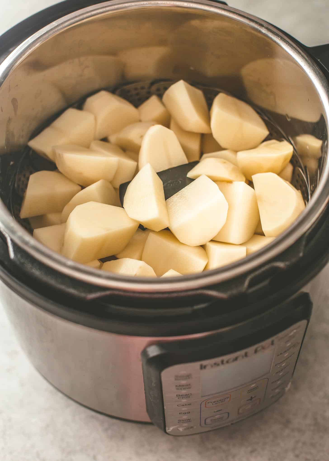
What is the distance between the camera and the surface at (251,209)?
A. 0.349 m
B. 0.537 m
C. 0.828 m
D. 0.226 m
=> B.
Estimate how far from the lens the peeled potato chunk at (97,231) is.
A. 0.698 m
B. 0.496 m
=> B.
How far away from the viewer does the surface at (233,253) sit?
A. 0.988 m
B. 0.511 m
=> B.
Report the depth value at the surface at (137,375).
A. 1.158 m
B. 0.468 m
C. 0.298 m
D. 0.736 m
=> B.
distance from camera to the surface at (58,20)?
A. 0.536 m
B. 0.947 m
=> A.
I'd like to know the distance between the surface at (137,375) and the peeled potato chunk at (97,231).
A. 0.061 m
B. 0.105 m
C. 0.182 m
D. 0.316 m
=> B.
